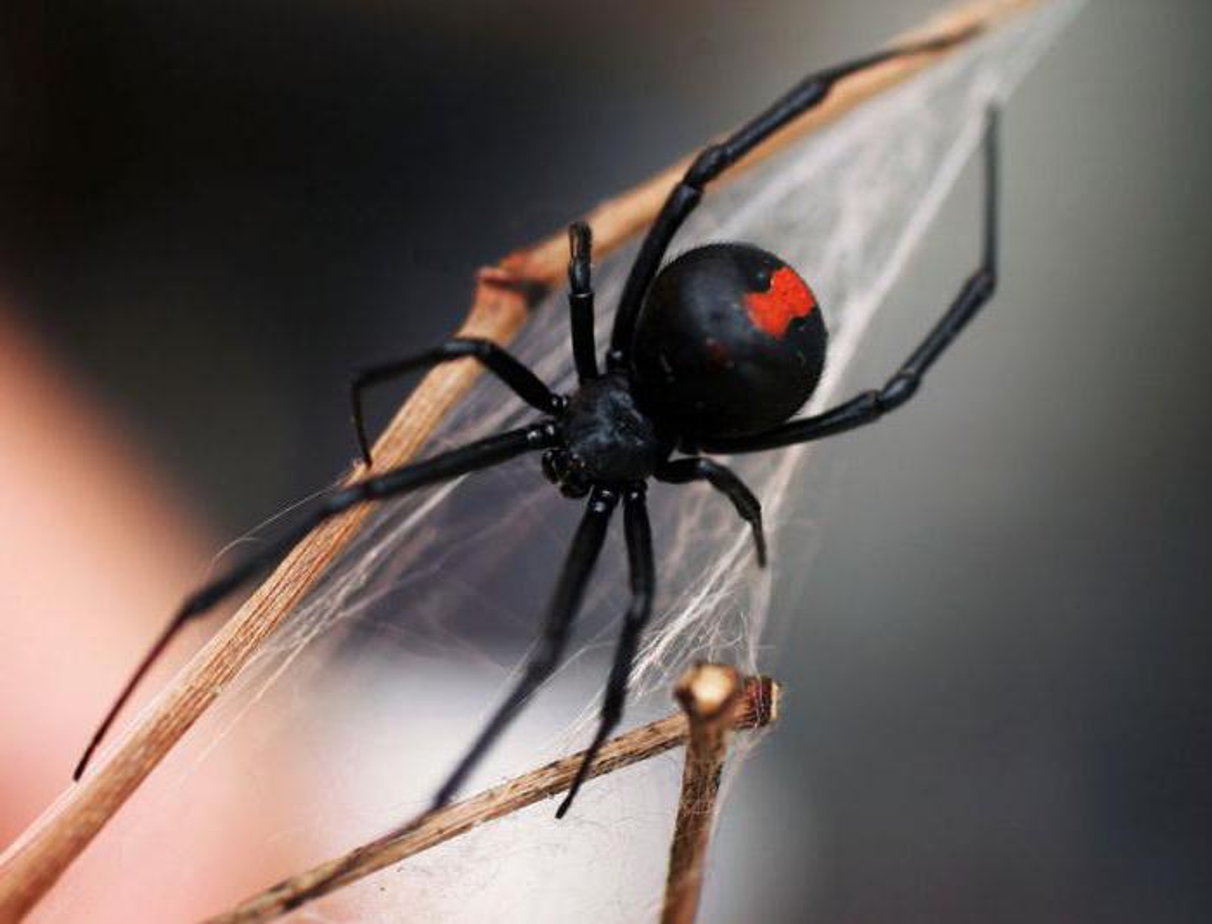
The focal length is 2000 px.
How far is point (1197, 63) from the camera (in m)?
0.092
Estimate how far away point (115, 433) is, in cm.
8.5
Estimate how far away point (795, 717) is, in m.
0.085
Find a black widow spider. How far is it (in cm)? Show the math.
Location: (650, 405)
Edge pixels: (75, 772), (996, 121)
Size in pixels = √((996 - 75)² + (772 - 121)²) = 1128 px
Real size ≈ 4.1 cm
Distance = focal length · real size / size in pixels = 2000 · 4.1 / 1128 = 7.3 cm
